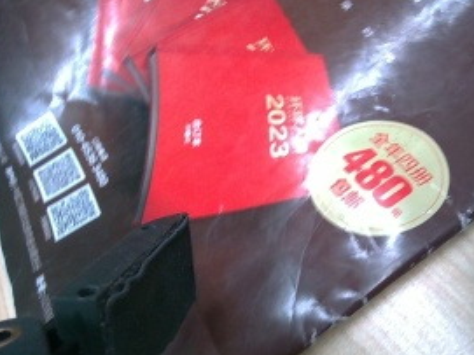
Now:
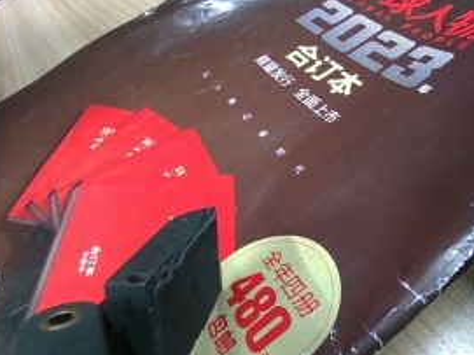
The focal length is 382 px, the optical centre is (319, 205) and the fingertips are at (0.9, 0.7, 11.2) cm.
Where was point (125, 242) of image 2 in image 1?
[225, 117]
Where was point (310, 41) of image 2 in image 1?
out of view
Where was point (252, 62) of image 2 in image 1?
out of view
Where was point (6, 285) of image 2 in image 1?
[116, 153]
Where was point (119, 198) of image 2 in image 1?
[205, 71]
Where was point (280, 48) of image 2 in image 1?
out of view
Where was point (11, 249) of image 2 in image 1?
[108, 119]
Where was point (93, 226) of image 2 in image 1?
[187, 100]
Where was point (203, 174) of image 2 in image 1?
[290, 50]
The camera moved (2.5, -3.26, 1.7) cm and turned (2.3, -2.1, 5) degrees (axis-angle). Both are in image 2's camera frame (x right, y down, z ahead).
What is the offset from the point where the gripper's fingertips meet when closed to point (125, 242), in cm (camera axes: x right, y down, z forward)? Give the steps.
Match in image 1: (225, 117)
Lens distortion: small
Without the rotation = (225, 117) rotated by (-2.3, 2.1, -5) degrees = (234, 141)
Parallax in x = 234 − 125 = 109 px
Pixels from centre = 234 − 319 = -85 px
Depth = (focal length × move right − pixels from centre × move ahead) / parallax = (382 × 2.5 − (-85) × 1.7) / 109 = (955 − (-144.5)) / 109 = 1099.5 / 109 = 10.1 cm
Right of the camera = (x − centre x) × depth / focal length = (125 − 319) × 10.1 / 382 = -5.1 cm
Down from the camera = (y − centre y) × depth / focal length = (242 − 205) × 10.1 / 382 = 1.0 cm
Offset = (right, down, depth) − fingertips = (-5.1, 1.0, 10.1) − (0.9, 0.7, 11.2) = (-6.0, 0.3, -1.1) cm
If I closed now, would that point be between the fingertips? no
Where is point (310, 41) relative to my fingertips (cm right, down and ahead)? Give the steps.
Match in image 1: out of view, so can't triangulate
Depth by eye ≈ 16.3 cm
Right of the camera = (x − centre x) × depth / focal length = (310 − 319) × 16.3 / 382 = -0.4 cm
Down from the camera = (y − centre y) × depth / focal length = (41 − 205) × 16.3 / 382 = -7.0 cm
Offset = (right, down, depth) − fingertips = (-0.4, -7.0, 16.3) − (0.9, 0.7, 11.2) = (-1.3, -7.7, 5.1) cm
If I closed now, would that point be between the fingertips? no
